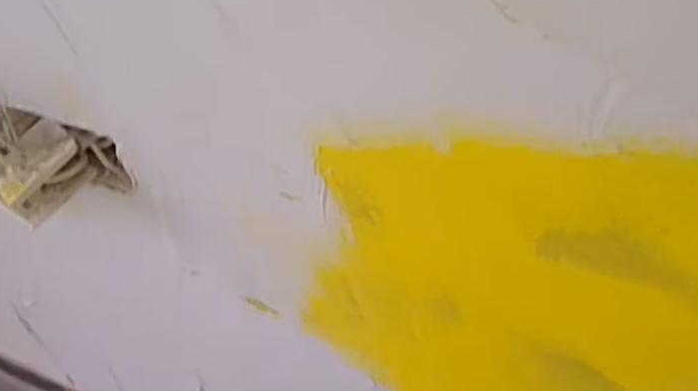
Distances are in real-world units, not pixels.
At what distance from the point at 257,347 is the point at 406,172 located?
1.603ft

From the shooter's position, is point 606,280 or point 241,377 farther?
point 241,377

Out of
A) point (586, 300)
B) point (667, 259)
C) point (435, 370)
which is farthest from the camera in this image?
point (435, 370)

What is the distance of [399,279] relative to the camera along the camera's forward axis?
603 millimetres

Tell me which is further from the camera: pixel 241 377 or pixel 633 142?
pixel 241 377

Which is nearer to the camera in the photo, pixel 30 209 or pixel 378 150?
pixel 378 150

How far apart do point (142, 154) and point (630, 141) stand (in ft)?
1.37

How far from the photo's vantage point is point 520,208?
0.50 meters

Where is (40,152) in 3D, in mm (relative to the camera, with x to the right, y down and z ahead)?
(-302, -42, 656)

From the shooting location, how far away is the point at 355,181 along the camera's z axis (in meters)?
0.55

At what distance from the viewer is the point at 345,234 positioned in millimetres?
589

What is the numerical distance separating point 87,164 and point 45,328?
0.43 m

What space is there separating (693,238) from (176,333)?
633mm

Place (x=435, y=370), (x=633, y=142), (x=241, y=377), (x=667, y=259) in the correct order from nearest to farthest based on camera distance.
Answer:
1. (x=633, y=142)
2. (x=667, y=259)
3. (x=435, y=370)
4. (x=241, y=377)

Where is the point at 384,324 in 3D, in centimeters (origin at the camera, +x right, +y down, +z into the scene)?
(3.1, 11.8, 64.9)

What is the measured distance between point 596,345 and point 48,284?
0.72 meters

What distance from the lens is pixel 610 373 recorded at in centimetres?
57.2

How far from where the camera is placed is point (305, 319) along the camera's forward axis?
2.257ft

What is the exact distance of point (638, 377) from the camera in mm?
560

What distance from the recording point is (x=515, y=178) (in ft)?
1.59

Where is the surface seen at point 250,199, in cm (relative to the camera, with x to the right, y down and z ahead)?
(-8.9, 0.3, 61.8)

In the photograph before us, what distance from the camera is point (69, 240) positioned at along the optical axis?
2.905 feet

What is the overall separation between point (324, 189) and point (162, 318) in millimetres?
427
